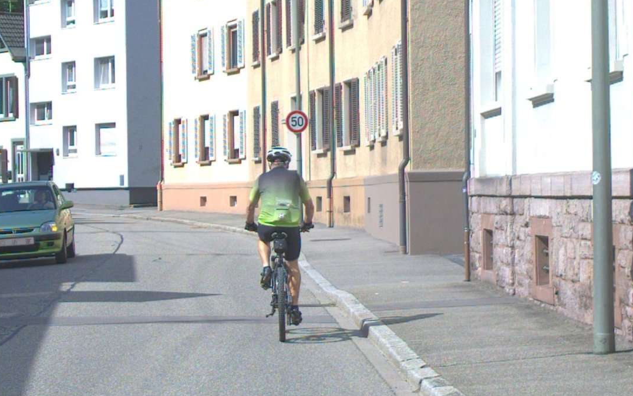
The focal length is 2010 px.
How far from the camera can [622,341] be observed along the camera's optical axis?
14.8 metres

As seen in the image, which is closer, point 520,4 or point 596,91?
point 596,91

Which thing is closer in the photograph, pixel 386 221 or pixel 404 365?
pixel 404 365

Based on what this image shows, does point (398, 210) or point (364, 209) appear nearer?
point (398, 210)

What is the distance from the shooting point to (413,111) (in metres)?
36.2

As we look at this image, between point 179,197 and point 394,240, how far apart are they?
3630cm

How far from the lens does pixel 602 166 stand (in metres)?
17.2

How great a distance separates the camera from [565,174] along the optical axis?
18959 mm

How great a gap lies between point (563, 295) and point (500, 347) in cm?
344

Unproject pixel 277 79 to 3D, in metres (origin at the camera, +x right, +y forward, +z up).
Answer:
(-1.17, 60.60, 3.55)

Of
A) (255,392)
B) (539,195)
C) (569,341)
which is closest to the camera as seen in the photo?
(255,392)

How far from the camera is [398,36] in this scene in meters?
40.5

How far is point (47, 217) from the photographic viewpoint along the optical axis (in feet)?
114

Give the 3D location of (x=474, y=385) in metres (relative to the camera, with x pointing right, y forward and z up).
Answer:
(1.06, 13.58, -1.25)

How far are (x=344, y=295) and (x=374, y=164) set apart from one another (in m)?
21.9

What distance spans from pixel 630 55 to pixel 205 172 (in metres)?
53.7

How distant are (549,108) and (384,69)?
24004mm

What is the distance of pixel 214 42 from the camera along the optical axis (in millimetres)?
68292

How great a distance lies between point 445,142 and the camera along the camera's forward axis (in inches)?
1328

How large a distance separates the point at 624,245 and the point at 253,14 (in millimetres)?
49600

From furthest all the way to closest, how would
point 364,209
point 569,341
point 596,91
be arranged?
point 364,209 → point 596,91 → point 569,341

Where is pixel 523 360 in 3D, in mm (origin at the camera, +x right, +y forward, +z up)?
(1529, 14970, -1194)

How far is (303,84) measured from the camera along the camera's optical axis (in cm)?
5578
